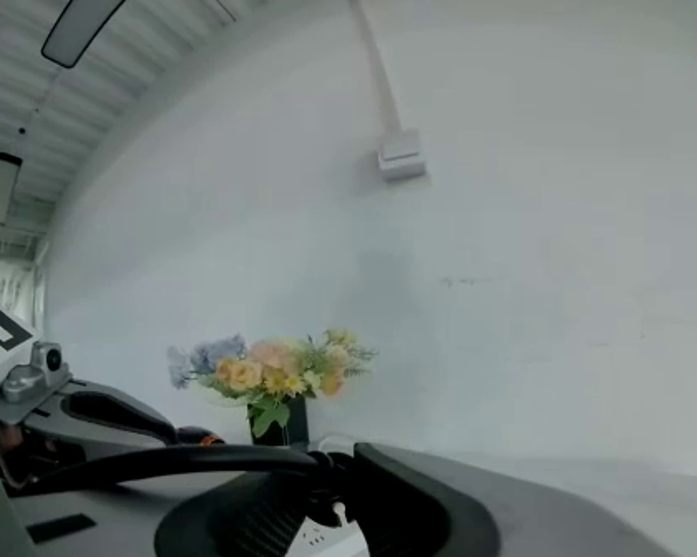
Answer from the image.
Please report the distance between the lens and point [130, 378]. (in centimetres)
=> It's 73.5 cm away.
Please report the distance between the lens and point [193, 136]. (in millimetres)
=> About 808 mm.
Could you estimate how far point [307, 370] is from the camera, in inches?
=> 12.4 in.
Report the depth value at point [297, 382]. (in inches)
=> About 11.9 in.
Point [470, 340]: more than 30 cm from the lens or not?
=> Yes
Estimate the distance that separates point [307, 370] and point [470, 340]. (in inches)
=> approx 11.9 in
